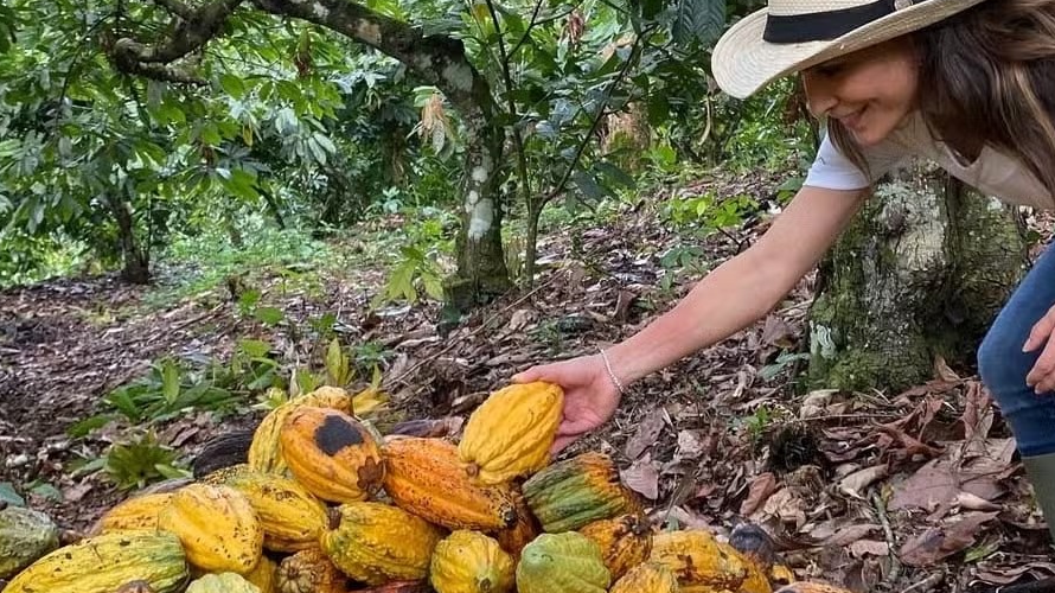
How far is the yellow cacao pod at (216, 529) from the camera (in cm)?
147.4
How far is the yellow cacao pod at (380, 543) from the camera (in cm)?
152.1
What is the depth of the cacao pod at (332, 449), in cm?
160.7
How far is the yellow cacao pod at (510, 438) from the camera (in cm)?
169.9
